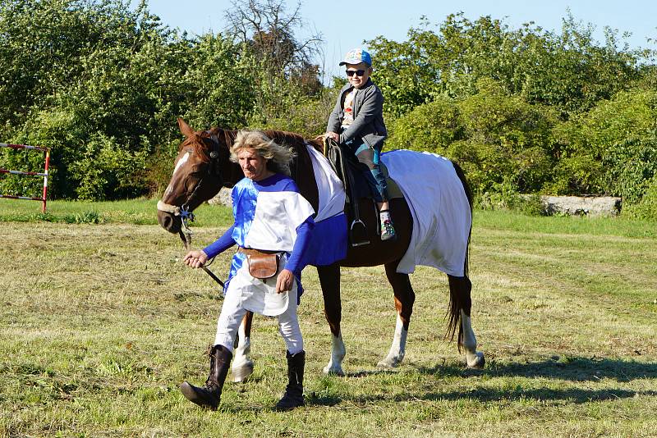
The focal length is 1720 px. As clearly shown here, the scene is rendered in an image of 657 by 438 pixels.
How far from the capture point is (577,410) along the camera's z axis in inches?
478

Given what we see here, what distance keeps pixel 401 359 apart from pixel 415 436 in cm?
424

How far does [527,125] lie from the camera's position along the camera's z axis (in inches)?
2055

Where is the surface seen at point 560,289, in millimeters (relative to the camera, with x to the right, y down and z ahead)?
(3463, 1048, 25643)

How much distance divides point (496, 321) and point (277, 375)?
288 inches

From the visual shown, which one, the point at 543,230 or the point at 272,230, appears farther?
the point at 543,230

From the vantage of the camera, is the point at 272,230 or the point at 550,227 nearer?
the point at 272,230

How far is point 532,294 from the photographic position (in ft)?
79.0

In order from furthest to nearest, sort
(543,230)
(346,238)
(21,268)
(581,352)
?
(543,230)
(21,268)
(581,352)
(346,238)

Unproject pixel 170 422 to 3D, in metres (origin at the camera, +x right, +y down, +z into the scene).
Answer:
(-0.96, 1.23, 10.43)

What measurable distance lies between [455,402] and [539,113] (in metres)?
41.7

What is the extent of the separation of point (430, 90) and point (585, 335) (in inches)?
1720

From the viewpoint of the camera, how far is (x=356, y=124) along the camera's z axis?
46.2 feet

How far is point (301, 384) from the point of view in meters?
11.5

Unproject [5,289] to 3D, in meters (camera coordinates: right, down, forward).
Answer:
(-3.86, 0.85, 20.51)

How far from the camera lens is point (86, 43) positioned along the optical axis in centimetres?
6186

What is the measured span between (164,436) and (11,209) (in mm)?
30882

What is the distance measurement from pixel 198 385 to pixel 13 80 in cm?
4883

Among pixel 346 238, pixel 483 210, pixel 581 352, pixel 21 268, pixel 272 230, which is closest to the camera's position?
pixel 272 230

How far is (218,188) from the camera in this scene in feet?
41.6

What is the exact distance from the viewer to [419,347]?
16636mm

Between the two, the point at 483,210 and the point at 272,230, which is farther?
the point at 483,210

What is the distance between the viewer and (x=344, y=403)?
11925mm
